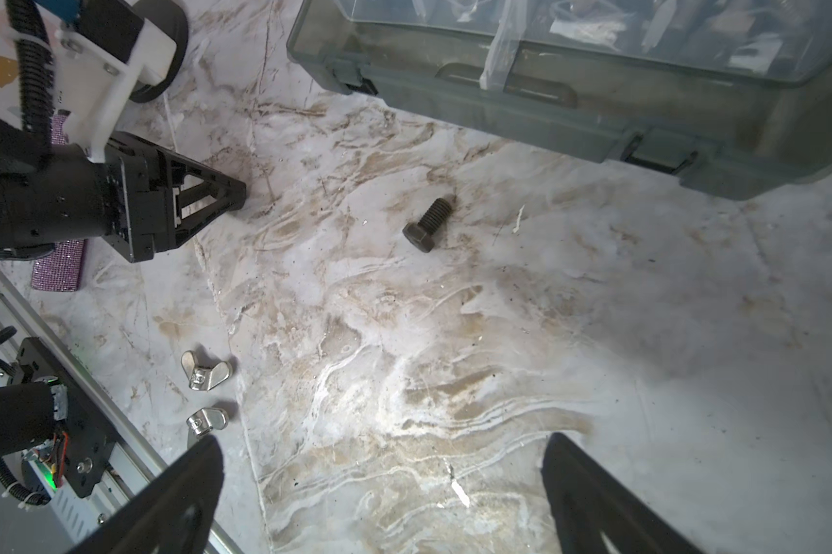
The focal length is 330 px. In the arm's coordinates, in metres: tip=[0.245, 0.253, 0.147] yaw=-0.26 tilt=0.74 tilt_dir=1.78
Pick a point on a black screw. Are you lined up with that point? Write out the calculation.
Black screw: pixel (421, 230)
Going straight down, the gripper lands at: (461, 384)
Gap right in the image ≈ -0.017 m
Gap up in the image ≈ 0.092 m
Image right, in the arm's axes = (cos(yaw), sin(yaw)) = (cos(-0.26), sin(-0.26)) = (0.966, -0.257)
Image up, in the arm's axes = (-sin(yaw), cos(yaw)) = (0.257, 0.966)
Move = gap right * image right + gap up * image up = -0.017 * (0.966, -0.257) + 0.092 * (0.257, 0.966) = (0.007, 0.093) m
Goal = tip + move = (0.245, 0.253) + (0.007, 0.093) = (0.252, 0.346) m
Distance to move = sqrt(0.007^2 + 0.093^2) = 0.093 m
Lined up (within 0.02 m)? 0.093 >= 0.02, so no
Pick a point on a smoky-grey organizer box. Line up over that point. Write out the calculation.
Smoky-grey organizer box: pixel (712, 94)
Going straight down, the gripper lands at: (461, 384)
Gap right in the image ≈ 0.145 m
Gap up in the image ≈ 0.152 m
Image right, in the arm's axes = (cos(yaw), sin(yaw)) = (cos(-0.26), sin(-0.26)) = (0.966, -0.257)
Image up, in the arm's axes = (-sin(yaw), cos(yaw)) = (0.257, 0.966)
Move = gap right * image right + gap up * image up = 0.145 * (0.966, -0.257) + 0.152 * (0.257, 0.966) = (0.179, 0.110) m
Goal = tip + move = (0.245, 0.253) + (0.179, 0.110) = (0.424, 0.363) m
Distance to move = sqrt(0.179^2 + 0.110^2) = 0.210 m
Lined up already (within 0.02 m)? 0.210 >= 0.02, so no
